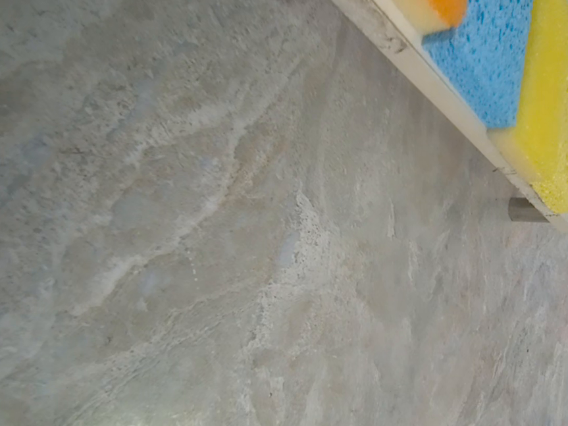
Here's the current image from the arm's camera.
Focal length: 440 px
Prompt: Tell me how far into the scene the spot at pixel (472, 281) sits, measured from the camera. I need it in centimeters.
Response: 37.1

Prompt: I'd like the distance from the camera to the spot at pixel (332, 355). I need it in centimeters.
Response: 25.0

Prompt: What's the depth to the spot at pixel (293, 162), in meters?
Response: 0.229

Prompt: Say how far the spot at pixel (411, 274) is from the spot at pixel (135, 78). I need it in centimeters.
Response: 20.5

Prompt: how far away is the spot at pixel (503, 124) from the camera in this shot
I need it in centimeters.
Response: 22.2

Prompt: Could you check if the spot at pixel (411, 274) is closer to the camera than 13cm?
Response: No

